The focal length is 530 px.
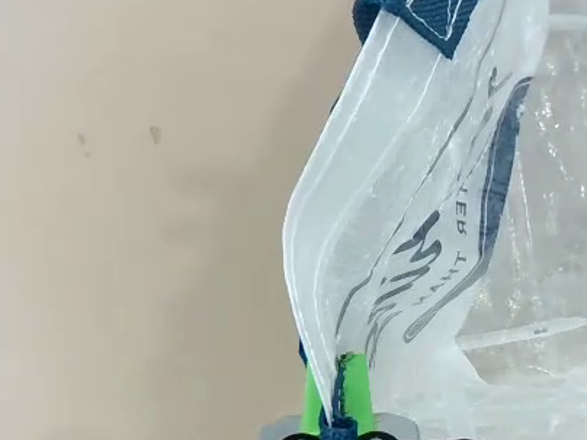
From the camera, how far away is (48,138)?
1.235ft

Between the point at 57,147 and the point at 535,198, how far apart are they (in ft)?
1.160

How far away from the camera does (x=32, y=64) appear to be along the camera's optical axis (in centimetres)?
37.6

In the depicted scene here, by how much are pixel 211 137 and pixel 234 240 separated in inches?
2.93

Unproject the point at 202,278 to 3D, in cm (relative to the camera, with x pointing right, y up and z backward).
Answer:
(-6.5, -4.1, -37.0)

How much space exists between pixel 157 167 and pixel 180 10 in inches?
4.64

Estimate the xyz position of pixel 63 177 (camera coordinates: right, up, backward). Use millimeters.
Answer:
(-176, 35, -376)

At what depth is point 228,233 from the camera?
367mm

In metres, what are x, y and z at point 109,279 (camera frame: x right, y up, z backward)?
(-0.138, -0.043, -0.376)

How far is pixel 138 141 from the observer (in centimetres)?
37.0

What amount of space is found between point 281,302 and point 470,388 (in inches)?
5.78

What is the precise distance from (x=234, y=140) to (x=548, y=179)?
22.3cm

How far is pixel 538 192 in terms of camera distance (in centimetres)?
34.1

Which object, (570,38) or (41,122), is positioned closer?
(570,38)

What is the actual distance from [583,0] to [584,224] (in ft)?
0.568

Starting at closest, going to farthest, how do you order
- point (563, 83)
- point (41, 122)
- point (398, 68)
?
point (398, 68) < point (563, 83) < point (41, 122)

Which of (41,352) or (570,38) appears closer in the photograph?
(570,38)

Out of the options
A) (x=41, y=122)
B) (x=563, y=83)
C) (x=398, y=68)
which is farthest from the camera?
(x=41, y=122)

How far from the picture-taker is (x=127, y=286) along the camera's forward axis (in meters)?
0.375

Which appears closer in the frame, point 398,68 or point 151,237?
point 398,68

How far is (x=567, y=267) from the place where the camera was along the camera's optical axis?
0.343 meters

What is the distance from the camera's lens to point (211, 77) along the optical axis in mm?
364

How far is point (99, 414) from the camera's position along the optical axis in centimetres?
38.2
